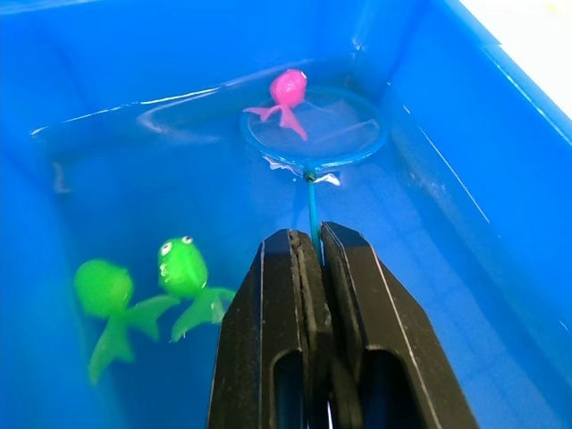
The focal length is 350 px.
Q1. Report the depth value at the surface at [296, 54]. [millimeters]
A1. 188

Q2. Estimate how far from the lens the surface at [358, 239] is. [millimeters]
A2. 78

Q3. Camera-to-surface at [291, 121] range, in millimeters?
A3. 181

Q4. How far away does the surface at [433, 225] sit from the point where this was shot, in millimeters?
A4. 175

